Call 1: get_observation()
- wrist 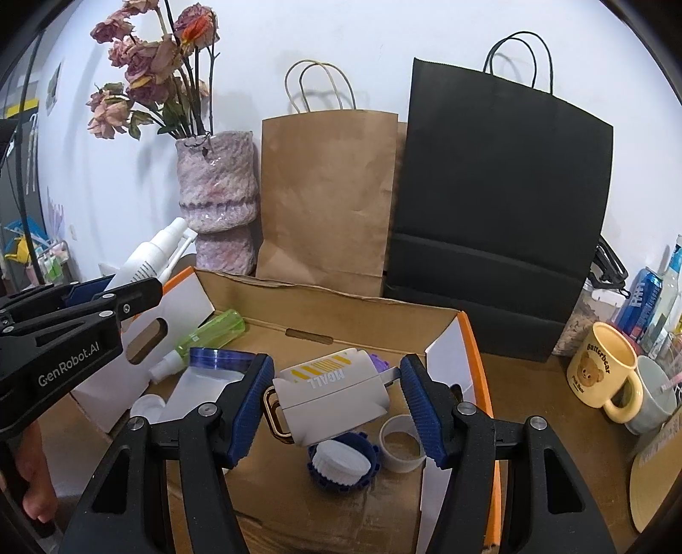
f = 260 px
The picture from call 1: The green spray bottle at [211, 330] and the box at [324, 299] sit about 0.128 m from each other.
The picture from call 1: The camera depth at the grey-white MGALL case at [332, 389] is 0.094 m.
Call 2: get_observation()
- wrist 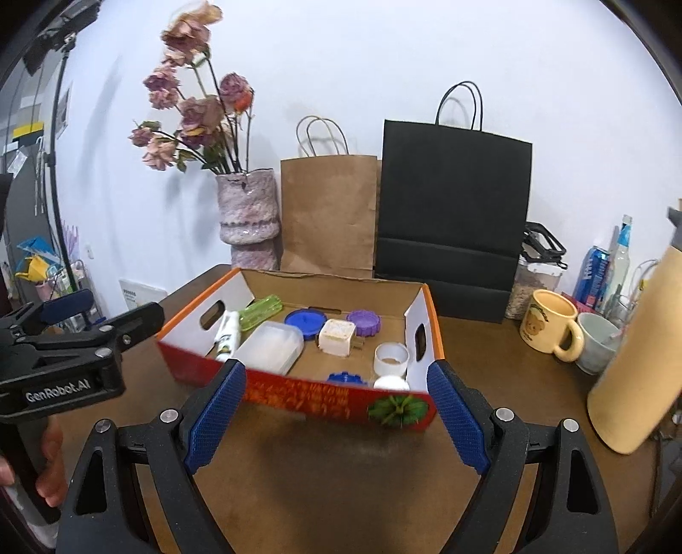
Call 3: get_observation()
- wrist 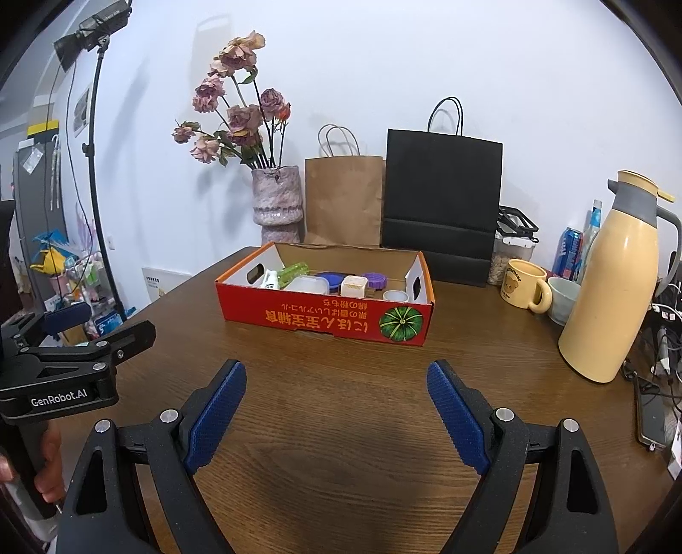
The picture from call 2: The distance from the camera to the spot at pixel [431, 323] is 0.306 m.
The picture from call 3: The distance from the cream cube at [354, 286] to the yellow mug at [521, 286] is 0.336 m.
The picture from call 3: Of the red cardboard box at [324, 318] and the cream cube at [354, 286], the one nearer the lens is the red cardboard box.
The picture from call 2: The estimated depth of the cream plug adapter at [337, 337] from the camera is 0.334 m.
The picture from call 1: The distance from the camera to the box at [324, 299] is 0.275 m.
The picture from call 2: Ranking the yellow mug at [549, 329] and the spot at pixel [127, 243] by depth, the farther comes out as the spot at pixel [127, 243].
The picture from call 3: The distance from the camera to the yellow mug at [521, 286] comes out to 0.422 m.
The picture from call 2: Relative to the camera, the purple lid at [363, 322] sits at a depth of 0.380 m.
